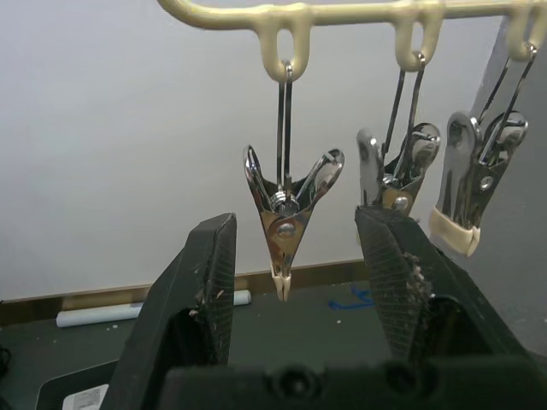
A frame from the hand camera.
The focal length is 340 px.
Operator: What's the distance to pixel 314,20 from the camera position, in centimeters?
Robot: Roughly 13.2 centimeters.
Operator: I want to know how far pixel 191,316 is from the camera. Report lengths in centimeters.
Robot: It's 6.4 centimeters away.
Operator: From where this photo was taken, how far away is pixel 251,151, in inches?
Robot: 5.4 inches or so.
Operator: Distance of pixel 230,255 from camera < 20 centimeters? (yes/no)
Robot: Yes.
